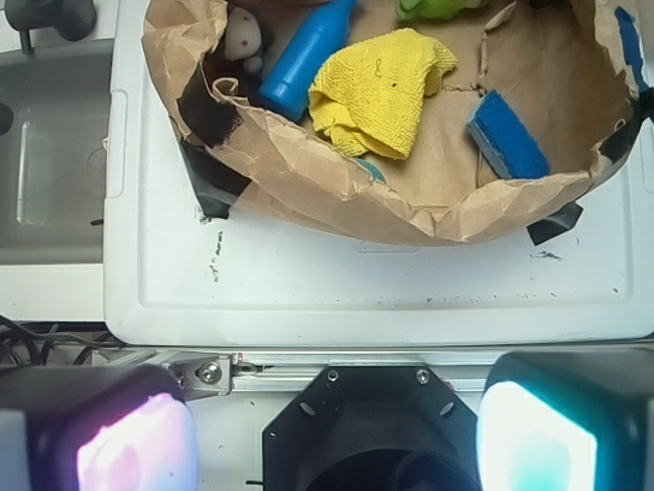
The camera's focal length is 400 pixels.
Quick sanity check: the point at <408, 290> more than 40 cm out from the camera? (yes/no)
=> No
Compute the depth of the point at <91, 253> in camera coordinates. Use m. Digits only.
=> 0.302
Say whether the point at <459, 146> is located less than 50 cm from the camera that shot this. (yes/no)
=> Yes
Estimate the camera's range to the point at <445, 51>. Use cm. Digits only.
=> 26.6
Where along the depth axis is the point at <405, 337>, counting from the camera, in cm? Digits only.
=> 27.2
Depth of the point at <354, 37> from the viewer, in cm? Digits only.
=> 28.8
